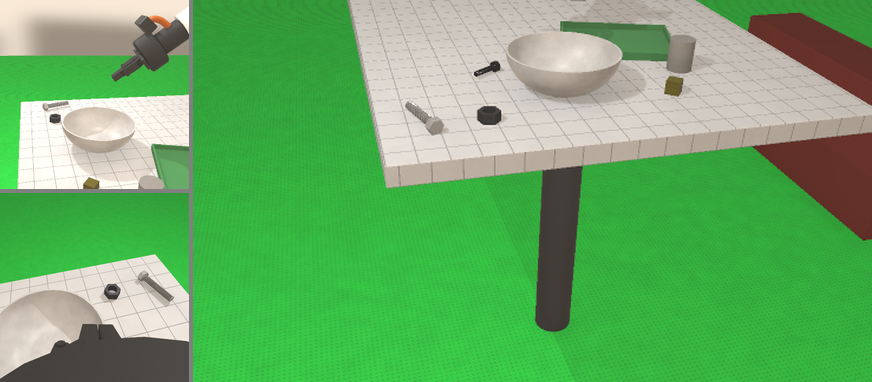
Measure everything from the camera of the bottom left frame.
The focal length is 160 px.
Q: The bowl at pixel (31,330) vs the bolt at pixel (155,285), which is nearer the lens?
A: the bowl
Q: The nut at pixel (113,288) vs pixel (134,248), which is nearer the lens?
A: the nut at pixel (113,288)
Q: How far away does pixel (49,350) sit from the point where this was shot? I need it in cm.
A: 22.7 cm
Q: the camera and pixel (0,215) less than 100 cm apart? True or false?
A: false
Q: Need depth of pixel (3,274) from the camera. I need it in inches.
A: 59.3 in
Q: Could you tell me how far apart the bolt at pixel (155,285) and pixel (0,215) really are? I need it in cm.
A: 270.7 cm
